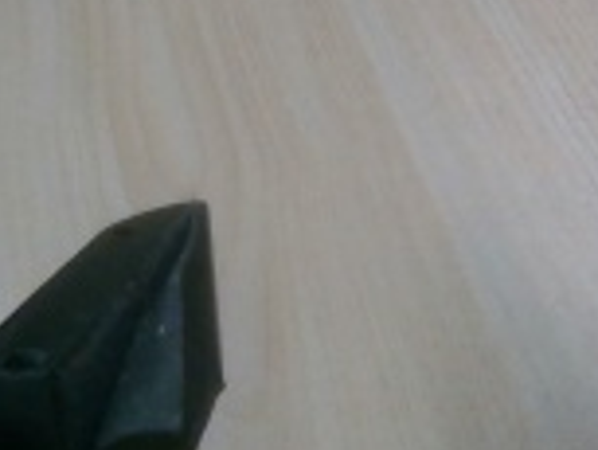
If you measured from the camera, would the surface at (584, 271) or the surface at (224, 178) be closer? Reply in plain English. Of the surface at (584, 271) and the surface at (224, 178), the one in front from the camera's view is the surface at (584, 271).
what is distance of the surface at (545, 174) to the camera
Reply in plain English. Relative to the camera, the surface at (545, 174) sits at a depth of 17.0 cm.
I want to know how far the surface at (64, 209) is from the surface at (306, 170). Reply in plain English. The distance separating the surface at (64, 209) and the surface at (306, 170) is roughly 5.3 cm.
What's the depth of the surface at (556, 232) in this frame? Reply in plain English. The surface at (556, 232) is at a depth of 16.3 cm.
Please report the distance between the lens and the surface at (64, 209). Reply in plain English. The camera sees the surface at (64, 209) at a depth of 19.5 cm.
